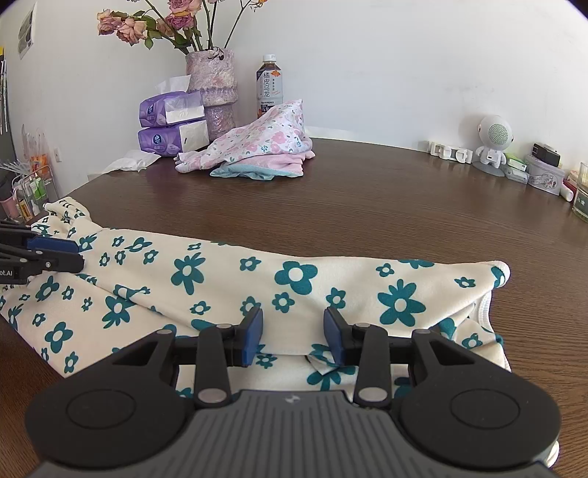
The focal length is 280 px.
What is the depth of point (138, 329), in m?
0.153
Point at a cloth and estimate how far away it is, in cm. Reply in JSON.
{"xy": [264, 168], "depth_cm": 37.3}
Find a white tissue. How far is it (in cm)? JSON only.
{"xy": [135, 160], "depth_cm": 50.6}
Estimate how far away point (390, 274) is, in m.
0.173
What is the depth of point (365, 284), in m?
0.169
